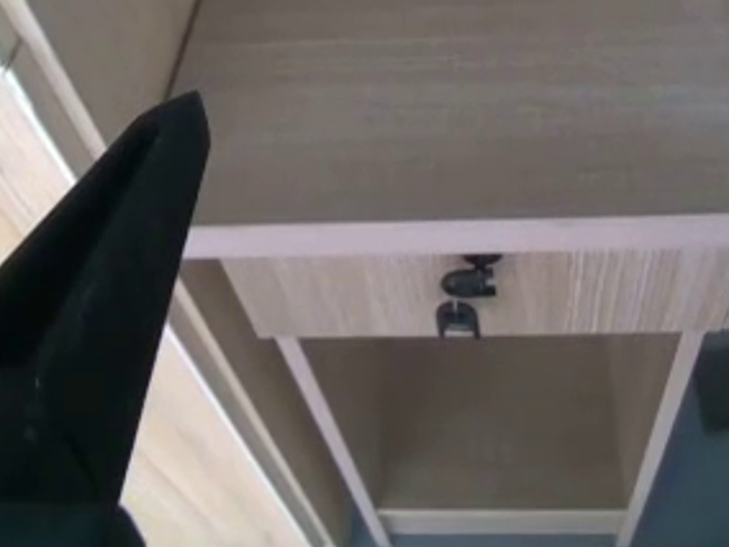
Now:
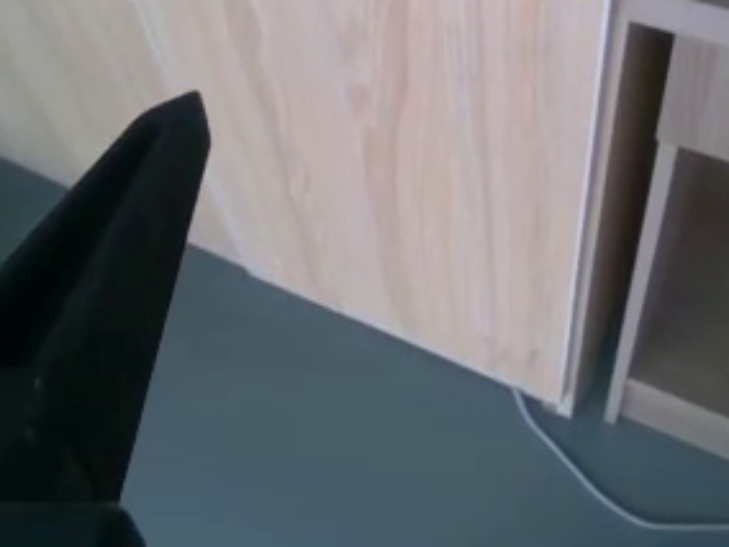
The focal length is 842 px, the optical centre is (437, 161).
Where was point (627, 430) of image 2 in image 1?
[403, 545]
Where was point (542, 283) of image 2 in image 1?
[232, 484]
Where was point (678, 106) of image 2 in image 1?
[262, 309]
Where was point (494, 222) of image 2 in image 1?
[145, 451]
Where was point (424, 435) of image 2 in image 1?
out of view
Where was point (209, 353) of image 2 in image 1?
out of view
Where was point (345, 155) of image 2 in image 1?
out of view
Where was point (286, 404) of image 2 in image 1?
out of view
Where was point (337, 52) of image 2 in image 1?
out of view
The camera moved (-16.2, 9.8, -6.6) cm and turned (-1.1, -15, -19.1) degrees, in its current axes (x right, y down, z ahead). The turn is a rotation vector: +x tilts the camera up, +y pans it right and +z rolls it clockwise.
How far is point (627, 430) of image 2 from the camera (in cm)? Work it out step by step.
Same point in image 1: (403, 545)
Lens distortion: small
Without the rotation = (403, 545) rotated by (1.1, 15, 19.1) degrees = (499, 532)
Shift in x = 499 - 627 = -128 px
Pixels from centre = 499 - 437 = 62 px
Depth = (focal length * move right - pixels from centre * move ahead) / shift = (842 * (-16.2) - 62 * (-6.6)) / (-128) = (-13640.4 - (-409.2)) / (-128) = -13231.2 / (-128) = 103.4 cm
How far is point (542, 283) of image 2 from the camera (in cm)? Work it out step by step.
Same point in image 1: (232, 484)
Lens distortion: small
Without the rotation = (232, 484) rotated by (1.1, 15, 19.1) degrees = (367, 407)
Shift in x = 367 - 542 = -175 px
Pixels from centre = 367 - 437 = -70 px
Depth = (focal length * move right - pixels from centre * move ahead) / shift = (842 * (-16.2) - (-70) * (-6.6)) / (-175) = (-13640.4 - 462) / (-175) = -14102.4 / (-175) = 80.6 cm
